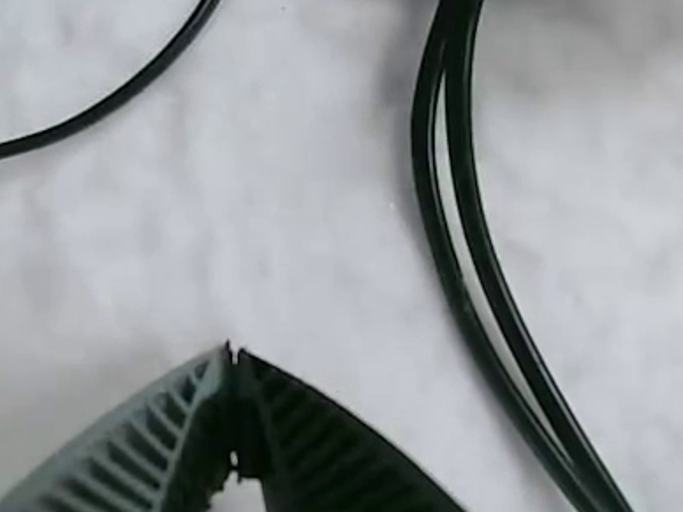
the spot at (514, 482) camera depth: 0.134 meters
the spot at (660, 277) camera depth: 0.138 meters
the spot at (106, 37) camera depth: 0.152 meters
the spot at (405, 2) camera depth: 0.148 meters
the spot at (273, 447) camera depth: 0.108 meters
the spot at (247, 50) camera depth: 0.149 meters
